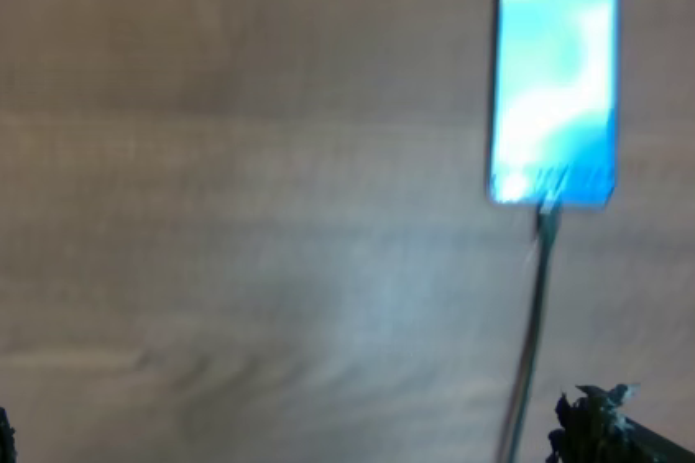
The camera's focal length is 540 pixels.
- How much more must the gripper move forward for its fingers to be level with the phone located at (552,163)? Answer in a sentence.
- Projected onto the approach axis, the distance from the fingertips to the phone located at (552,163) comes to 25.7 cm.
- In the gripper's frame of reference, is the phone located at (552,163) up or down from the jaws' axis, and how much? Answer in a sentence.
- The gripper's vertical error to the phone located at (552,163), expressed in its own frame, is 2.8 cm down.
